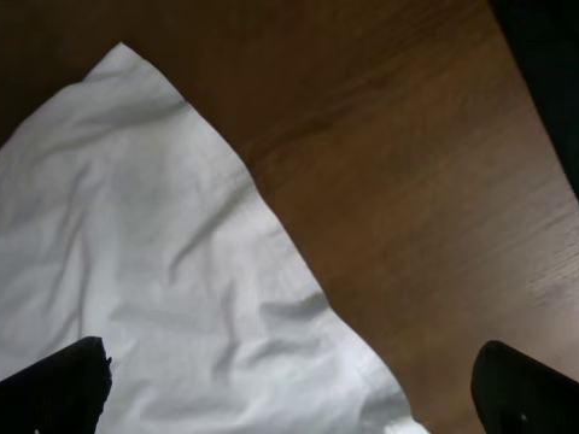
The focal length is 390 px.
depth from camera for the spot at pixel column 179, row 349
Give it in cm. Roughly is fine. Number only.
34
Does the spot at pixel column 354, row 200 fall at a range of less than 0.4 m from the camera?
yep
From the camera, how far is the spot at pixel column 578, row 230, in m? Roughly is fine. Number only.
0.28
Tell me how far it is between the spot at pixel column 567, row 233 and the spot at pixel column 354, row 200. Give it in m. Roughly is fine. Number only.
0.15
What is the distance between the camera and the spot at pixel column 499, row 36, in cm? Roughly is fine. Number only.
26
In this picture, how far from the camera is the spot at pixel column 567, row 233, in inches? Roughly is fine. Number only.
11
